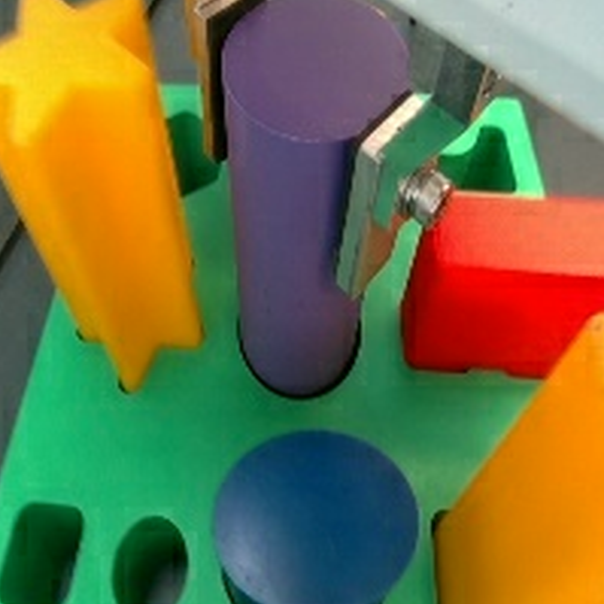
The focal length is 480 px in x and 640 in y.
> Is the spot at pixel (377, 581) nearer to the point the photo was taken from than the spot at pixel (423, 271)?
Yes
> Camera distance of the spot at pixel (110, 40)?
12.2 cm, roughly.
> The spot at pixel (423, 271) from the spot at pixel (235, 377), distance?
Roughly 7.9 cm.
